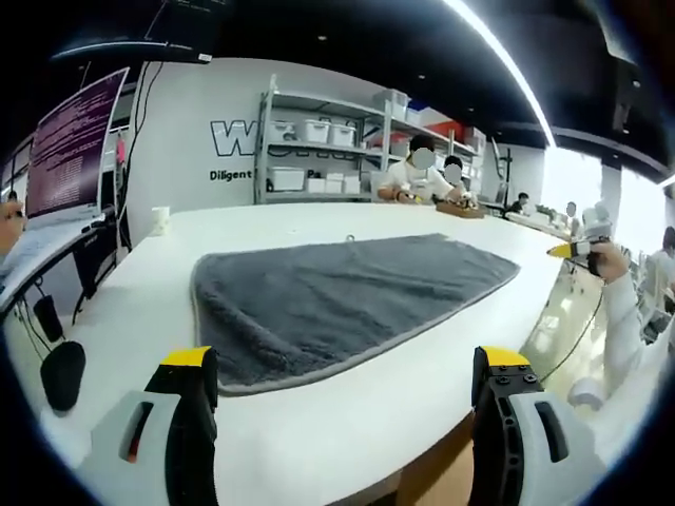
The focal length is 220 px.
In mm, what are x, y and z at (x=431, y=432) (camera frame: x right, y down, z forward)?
(69, 139, 119)

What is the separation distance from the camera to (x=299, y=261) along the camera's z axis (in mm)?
404

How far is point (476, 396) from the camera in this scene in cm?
7.4

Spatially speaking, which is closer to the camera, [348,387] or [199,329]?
[348,387]

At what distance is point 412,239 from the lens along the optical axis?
2.002 ft

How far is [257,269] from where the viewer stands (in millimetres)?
361

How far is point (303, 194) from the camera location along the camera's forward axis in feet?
8.093

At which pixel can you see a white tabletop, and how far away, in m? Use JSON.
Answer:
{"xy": [316, 438], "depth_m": 0.118}

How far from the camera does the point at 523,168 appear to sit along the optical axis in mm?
4304

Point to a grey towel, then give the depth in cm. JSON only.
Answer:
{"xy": [338, 300], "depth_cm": 29.5}

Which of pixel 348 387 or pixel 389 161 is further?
pixel 389 161

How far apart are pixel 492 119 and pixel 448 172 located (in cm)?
331.0

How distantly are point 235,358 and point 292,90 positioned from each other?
318.3cm

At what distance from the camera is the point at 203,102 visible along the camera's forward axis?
6.013 ft

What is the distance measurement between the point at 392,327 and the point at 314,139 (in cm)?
231.5

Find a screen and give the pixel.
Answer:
[74, 142]

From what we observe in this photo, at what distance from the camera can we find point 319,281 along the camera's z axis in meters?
0.339

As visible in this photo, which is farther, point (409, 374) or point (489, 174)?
point (489, 174)

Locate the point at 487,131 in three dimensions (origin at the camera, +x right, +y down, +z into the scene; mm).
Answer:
(3760, -3124, 4217)

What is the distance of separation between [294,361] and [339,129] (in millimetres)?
2546
